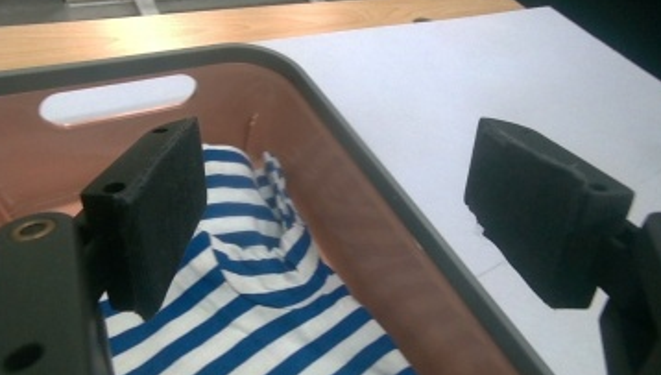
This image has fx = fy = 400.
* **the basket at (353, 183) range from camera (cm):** 22.1
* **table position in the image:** (510, 80)
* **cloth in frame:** True
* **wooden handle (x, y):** Wooden handle not found
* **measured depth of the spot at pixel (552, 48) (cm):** 56.5
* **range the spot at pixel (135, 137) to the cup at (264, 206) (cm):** Not in frame
